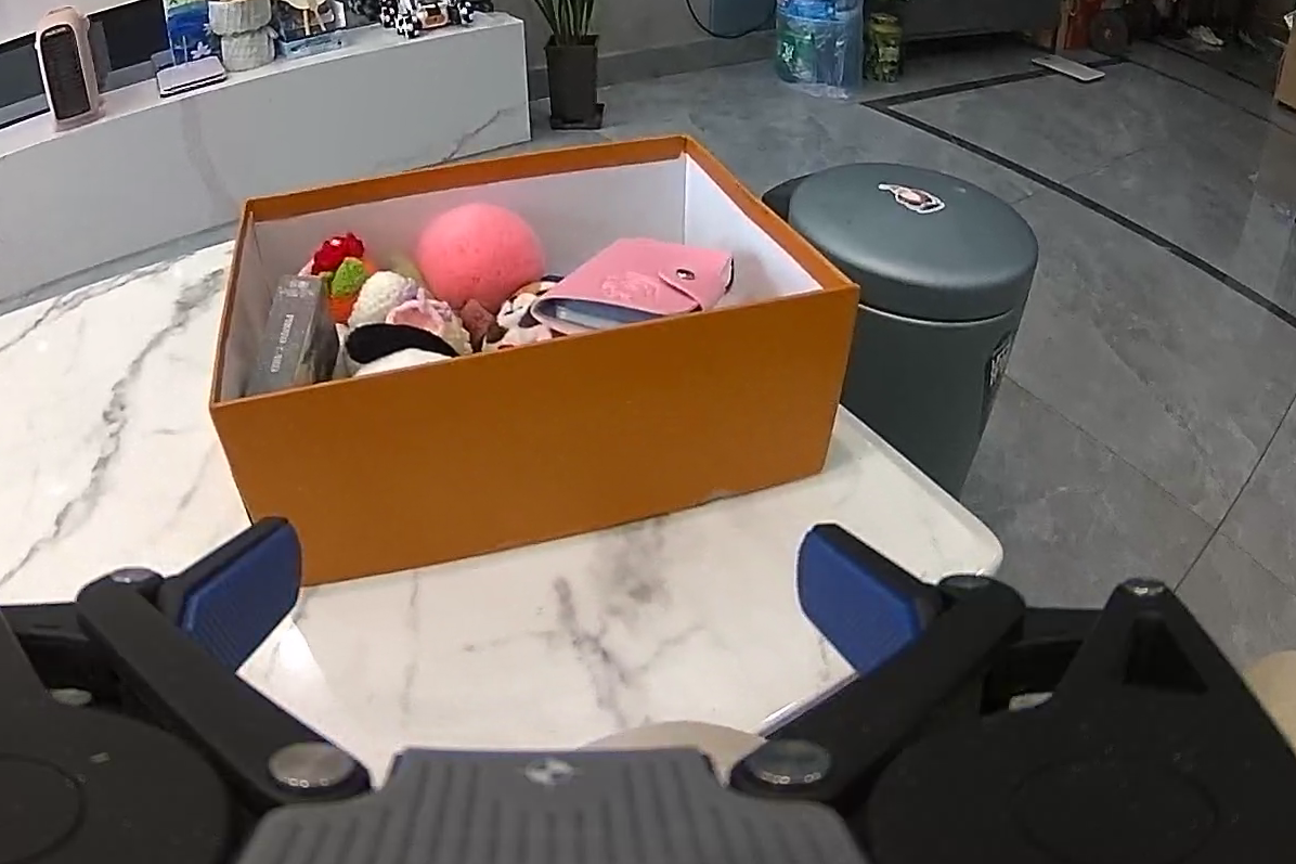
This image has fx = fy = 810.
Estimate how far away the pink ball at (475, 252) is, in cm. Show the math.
Actual span: about 6.8 cm
Edge pixels: (444, 211), (509, 296)
Span in the image = sqrt((509 - 444)^2 + (296 - 211)^2) = 107 px
Depth = focal length * actual span / span in the image = 810 * 6.8 / 107 = 51.5 cm
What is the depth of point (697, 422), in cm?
37.7
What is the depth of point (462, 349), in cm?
45.9
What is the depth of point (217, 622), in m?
0.097
